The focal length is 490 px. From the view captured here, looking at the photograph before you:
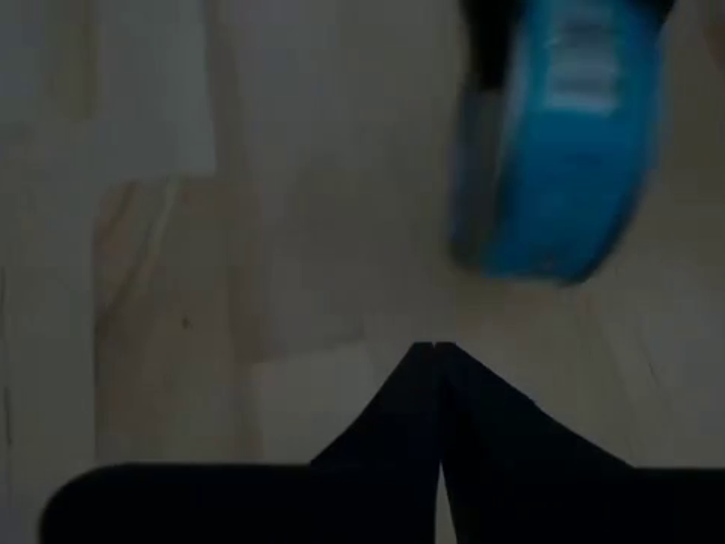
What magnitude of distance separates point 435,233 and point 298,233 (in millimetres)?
54

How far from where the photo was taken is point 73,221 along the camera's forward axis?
18.6 centimetres

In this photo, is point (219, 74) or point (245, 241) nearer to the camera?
point (245, 241)

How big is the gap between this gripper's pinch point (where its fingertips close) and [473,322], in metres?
0.08

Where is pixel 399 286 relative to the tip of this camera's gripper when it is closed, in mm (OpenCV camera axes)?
(-2, -14, 77)

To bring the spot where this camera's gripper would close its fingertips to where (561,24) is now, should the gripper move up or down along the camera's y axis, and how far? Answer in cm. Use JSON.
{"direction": "up", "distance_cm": 7.1}

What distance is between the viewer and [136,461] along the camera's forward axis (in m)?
0.16

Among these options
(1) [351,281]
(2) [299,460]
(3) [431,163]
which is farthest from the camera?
(3) [431,163]

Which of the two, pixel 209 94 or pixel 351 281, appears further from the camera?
pixel 209 94

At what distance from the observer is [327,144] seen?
0.675ft

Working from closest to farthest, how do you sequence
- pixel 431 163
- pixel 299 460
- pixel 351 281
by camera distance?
pixel 299 460 → pixel 351 281 → pixel 431 163

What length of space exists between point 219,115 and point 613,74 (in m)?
0.16

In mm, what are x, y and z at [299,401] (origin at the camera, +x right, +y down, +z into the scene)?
(-21, 44, 168)

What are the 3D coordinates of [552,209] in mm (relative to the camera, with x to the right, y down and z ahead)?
(43, -14, 109)

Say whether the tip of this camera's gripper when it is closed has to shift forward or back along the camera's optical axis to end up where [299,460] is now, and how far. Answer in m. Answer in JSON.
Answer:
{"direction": "forward", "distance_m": 0.052}

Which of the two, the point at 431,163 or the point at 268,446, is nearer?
the point at 268,446

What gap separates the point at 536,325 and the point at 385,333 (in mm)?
58

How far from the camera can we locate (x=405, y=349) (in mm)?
177

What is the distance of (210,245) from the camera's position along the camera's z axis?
0.19 meters

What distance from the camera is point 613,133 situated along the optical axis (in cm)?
10.0

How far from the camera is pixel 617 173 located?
0.10 meters

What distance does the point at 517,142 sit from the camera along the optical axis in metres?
0.10

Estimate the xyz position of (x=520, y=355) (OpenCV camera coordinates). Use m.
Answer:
(0.059, 0.031, 0.179)

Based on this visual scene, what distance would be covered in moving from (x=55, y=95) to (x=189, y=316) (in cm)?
11.3

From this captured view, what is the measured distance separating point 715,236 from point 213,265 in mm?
209

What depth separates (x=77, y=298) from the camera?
17.6 centimetres

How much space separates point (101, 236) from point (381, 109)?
0.12 m
